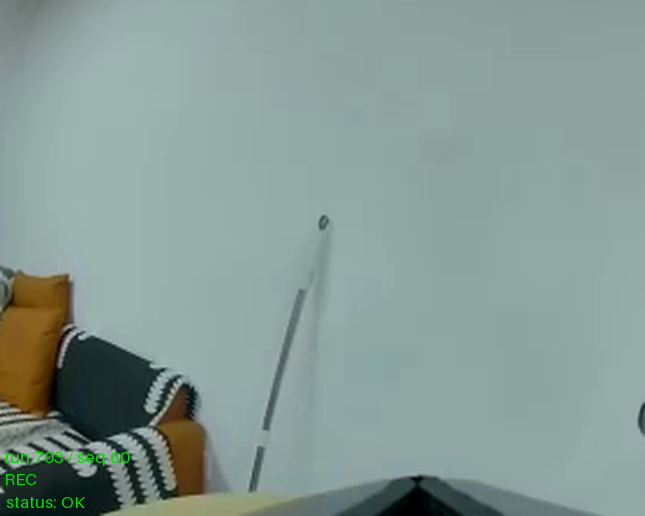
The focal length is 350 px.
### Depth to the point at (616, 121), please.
approximately 0.564 metres

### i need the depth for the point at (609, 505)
approximately 0.478 metres

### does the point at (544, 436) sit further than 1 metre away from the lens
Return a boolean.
false

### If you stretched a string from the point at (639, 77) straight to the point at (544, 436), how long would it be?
approximately 0.847 metres

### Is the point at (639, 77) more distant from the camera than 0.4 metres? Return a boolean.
true

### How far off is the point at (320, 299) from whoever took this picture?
approximately 0.822 metres

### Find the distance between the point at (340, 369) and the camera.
approximately 0.786 metres

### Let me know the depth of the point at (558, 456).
approximately 0.550 metres

